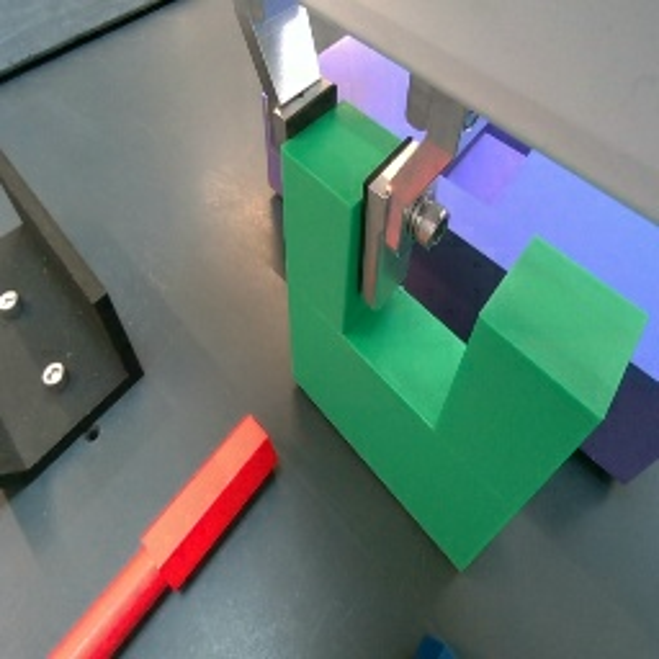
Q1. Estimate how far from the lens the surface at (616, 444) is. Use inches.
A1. 6.6 in

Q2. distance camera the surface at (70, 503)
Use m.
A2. 0.174 m

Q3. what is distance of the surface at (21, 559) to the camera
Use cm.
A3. 16.4 cm

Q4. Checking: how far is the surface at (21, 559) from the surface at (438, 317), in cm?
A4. 20.7 cm

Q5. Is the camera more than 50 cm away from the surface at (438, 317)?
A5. no

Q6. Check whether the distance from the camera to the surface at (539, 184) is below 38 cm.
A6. yes

